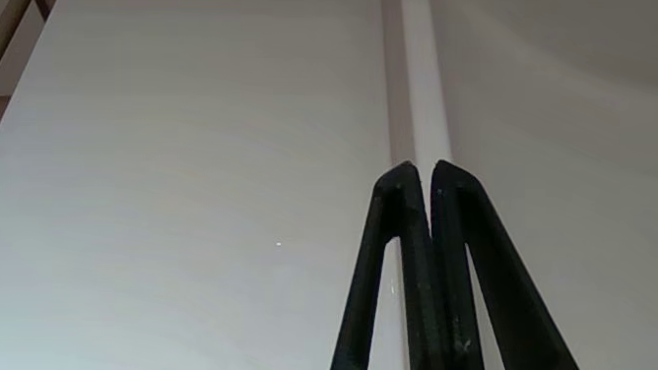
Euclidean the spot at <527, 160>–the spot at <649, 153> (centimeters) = 9.7
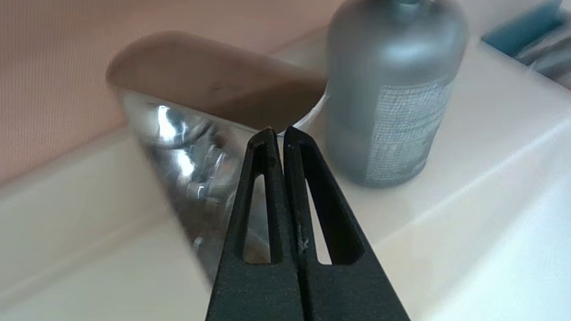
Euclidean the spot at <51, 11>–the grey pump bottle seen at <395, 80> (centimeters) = 19.2
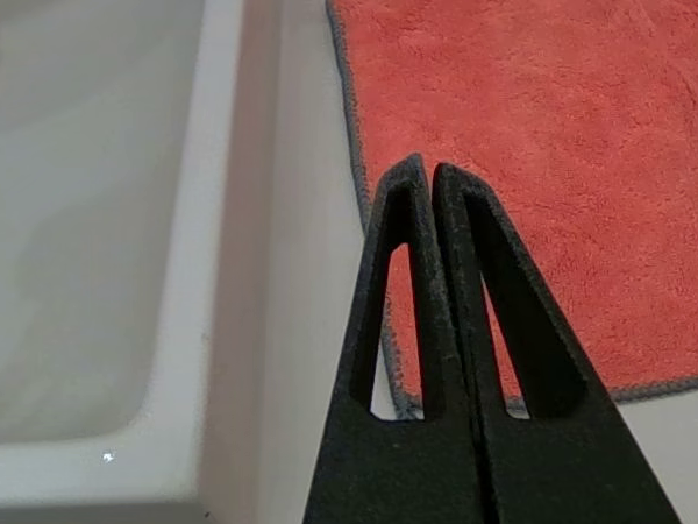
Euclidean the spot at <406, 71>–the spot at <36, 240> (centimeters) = 17.3
